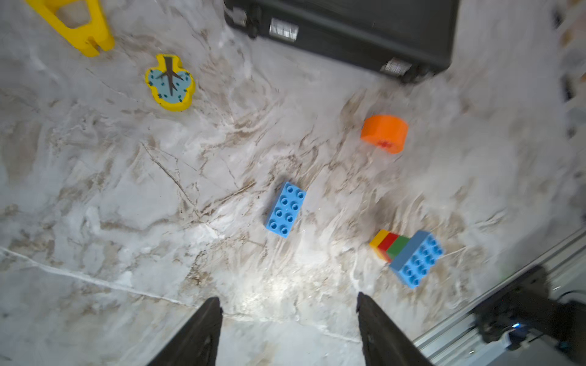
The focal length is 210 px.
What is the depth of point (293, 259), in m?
0.29
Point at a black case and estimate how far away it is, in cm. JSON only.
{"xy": [393, 37], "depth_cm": 24.9}
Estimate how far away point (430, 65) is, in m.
0.27
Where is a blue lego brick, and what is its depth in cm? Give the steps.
Location: (285, 209)
Endpoints: (275, 232), (296, 186)
Span in the image = √((296 - 275)² + (232 - 186)²) = 51 px
Actual span ≈ 6.2 cm
Depth = focal length × actual span / span in the image = 210 × 6.2 / 51 = 25.5 cm
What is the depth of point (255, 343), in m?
0.28
